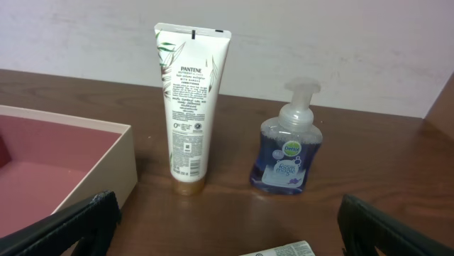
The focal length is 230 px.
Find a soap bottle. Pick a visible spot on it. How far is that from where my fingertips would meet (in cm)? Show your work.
Where the fingertips would meet: at (224, 211), depth ≈ 9.5 cm
Soap bottle: at (291, 136), depth ≈ 28.1 cm
Forward = object depth − fingertip depth = 28.1 − 9.5 = 18.6 cm
Right of the fingertips ≈ 8.1 cm
Down from the fingertips ≈ -2.4 cm
Straight-line distance = √(forward² + right² + down²) = √(18.6² + 8.1² + (-2.4)²) = 20.4 cm
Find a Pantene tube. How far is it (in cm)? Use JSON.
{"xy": [193, 47], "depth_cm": 22.9}
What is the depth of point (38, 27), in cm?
54.5
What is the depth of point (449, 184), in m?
0.397
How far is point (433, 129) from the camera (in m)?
0.585
